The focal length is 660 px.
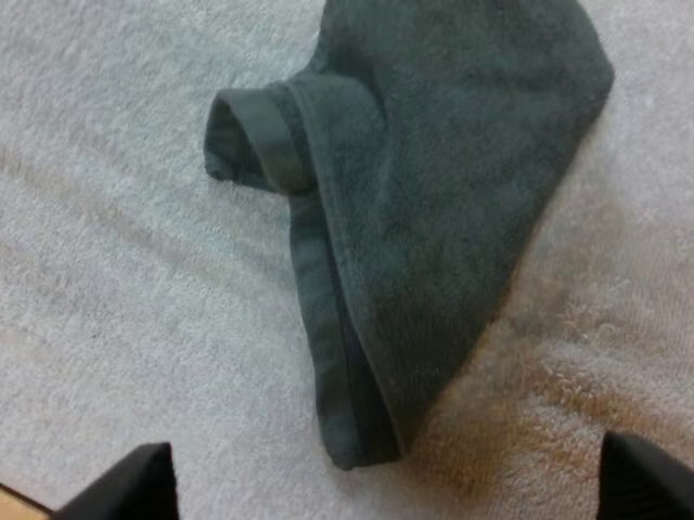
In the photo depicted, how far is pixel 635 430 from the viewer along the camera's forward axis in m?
0.32

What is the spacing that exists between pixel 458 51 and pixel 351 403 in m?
0.18

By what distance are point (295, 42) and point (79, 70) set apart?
12.0 cm

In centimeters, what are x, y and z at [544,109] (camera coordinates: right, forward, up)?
(9.2, 32.1, 7.8)

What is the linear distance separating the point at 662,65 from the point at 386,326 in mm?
197

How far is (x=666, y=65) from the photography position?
0.34 m

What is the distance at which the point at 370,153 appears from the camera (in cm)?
32.1

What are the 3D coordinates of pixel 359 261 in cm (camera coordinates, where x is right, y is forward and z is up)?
(0.2, 31.0, 0.4)

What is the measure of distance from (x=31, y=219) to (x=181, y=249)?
84 millimetres

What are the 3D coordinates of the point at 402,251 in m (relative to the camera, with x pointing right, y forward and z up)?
(0.023, 0.311, 0.009)

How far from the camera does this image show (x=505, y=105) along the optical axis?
0.32 m

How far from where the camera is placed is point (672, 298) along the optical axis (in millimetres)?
328

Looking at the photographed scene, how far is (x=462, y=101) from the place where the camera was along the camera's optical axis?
0.32m

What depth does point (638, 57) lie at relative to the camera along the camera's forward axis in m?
0.34

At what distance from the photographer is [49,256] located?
0.36 meters

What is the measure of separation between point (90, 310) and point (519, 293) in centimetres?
22.4

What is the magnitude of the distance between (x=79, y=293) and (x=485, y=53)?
0.24 metres

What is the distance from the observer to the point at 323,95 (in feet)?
1.07
